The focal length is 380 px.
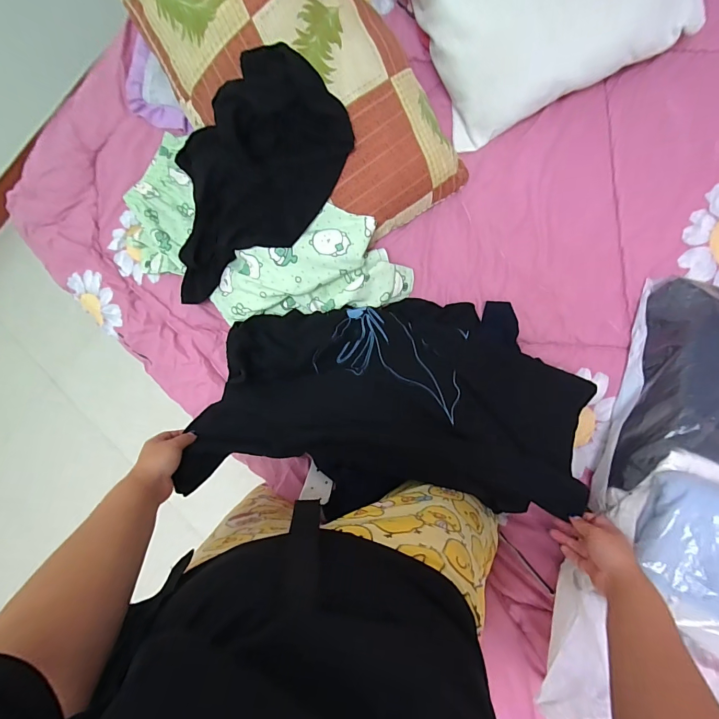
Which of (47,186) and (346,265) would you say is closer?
(346,265)

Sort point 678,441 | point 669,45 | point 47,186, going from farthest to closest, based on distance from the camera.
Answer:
point 47,186
point 669,45
point 678,441

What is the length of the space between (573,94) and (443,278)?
0.362 metres

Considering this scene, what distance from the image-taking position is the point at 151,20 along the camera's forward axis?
1.842 feet

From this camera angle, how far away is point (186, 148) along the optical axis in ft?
2.135

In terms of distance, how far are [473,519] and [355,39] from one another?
70.2 centimetres

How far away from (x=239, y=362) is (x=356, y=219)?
0.288 metres

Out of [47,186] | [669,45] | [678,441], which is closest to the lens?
[678,441]

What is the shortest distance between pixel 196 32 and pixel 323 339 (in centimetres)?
47.0

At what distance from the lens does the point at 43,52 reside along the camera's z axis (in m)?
0.798

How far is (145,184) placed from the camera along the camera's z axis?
2.239 ft

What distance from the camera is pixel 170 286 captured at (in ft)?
2.275

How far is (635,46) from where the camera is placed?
554 mm

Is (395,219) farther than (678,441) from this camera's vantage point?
Yes

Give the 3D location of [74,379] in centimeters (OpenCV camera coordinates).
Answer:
(-102.5, 7.0, 137.1)

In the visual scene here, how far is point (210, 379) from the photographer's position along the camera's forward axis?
668 mm

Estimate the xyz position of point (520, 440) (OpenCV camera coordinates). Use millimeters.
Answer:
(247, 124, 584)

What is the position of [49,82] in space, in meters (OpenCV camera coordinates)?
(-0.678, -0.604, 0.833)

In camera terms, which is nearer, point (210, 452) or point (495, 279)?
point (210, 452)

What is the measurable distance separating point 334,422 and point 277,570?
28.2 cm

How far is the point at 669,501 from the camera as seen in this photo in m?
0.481

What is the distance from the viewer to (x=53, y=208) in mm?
705

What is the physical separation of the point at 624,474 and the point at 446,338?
1.025 feet
